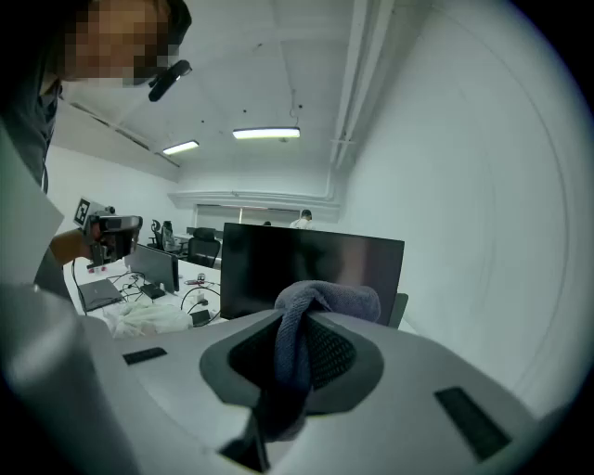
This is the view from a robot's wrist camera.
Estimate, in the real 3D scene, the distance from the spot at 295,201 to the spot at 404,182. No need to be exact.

8 feet

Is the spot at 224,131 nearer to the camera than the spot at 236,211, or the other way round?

The spot at 224,131

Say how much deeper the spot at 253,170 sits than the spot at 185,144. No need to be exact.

3 feet

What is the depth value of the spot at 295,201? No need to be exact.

11 feet

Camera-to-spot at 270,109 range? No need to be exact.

6 feet

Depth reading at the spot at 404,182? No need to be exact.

3 feet

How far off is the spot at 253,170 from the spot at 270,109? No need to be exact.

5 feet

